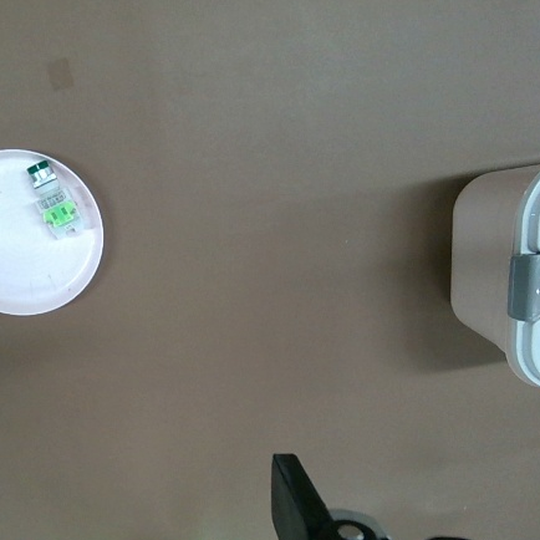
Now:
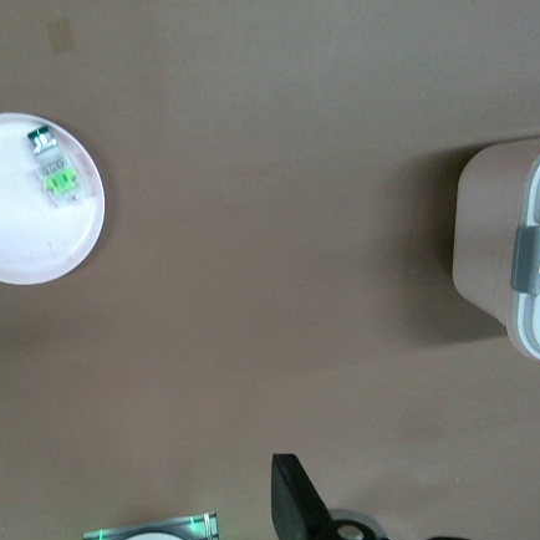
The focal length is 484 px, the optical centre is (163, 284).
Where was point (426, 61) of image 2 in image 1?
[416, 93]
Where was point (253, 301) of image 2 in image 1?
[252, 329]
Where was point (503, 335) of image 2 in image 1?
[503, 361]
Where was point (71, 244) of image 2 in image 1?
[70, 275]
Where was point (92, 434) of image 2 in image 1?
[93, 465]
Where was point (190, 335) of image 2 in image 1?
[190, 364]
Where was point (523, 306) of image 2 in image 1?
[521, 334]
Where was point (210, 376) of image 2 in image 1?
[211, 405]
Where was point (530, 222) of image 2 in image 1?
[524, 250]
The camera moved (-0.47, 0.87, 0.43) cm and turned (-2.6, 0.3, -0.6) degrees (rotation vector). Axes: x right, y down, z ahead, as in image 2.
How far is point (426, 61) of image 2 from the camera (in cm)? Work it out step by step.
Same point in image 1: (416, 93)
Lens distortion: small
Without the rotation = (416, 93) rotated by (2.6, -0.3, 0.6) degrees = (420, 70)
Shift in y = 70 - 61 = 9 px, too small to triangulate
Depth by eye ≈ 53.3 cm
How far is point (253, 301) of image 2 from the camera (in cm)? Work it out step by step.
Same point in image 1: (252, 329)
Lens distortion: small
Without the rotation = (252, 329) rotated by (2.6, -0.3, 0.6) degrees = (249, 308)
Shift in y = 308 - 301 = 7 px, too small to triangulate
Depth by eye ≈ 60.4 cm
